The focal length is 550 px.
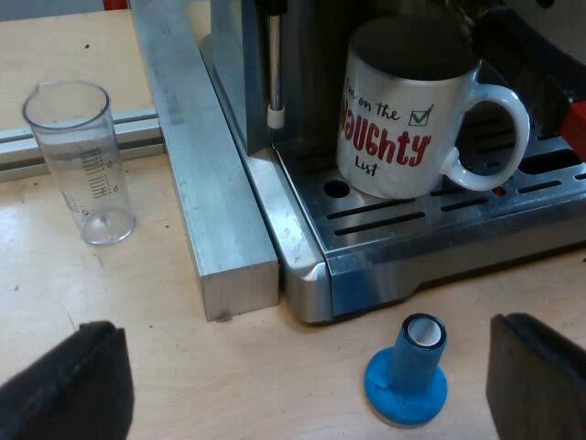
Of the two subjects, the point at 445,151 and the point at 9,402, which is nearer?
the point at 9,402

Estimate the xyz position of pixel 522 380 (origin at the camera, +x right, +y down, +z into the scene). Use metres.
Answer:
(0.041, 0.027, 0.103)

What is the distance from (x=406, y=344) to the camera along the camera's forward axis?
0.977ft

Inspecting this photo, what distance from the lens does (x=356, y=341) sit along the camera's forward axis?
37.2cm

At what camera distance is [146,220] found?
17.31 inches

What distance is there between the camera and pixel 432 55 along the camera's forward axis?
1.135 feet

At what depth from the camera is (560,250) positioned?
432 millimetres

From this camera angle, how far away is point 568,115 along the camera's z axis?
0.228m

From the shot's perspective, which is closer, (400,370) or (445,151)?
(400,370)

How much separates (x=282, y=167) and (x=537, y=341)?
0.317 m

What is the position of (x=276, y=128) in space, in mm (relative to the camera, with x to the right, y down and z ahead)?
(-17, -76, 403)

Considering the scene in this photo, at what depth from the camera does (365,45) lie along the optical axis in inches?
13.65

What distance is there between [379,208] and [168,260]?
0.527ft

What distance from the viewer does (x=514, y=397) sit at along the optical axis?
0.352ft

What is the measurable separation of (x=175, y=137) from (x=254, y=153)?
2.59 inches

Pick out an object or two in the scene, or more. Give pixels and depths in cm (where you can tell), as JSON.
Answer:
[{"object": "measuring glass", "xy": [81, 159]}, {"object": "white mug", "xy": [413, 124], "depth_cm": 33.5}, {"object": "metal bar", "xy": [197, 164], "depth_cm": 41.4}, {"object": "blue tamper", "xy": [409, 371], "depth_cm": 31.1}, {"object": "steam wand", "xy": [273, 69], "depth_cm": 36.7}]

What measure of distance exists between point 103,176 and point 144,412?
0.521ft

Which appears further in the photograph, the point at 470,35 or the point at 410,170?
the point at 410,170
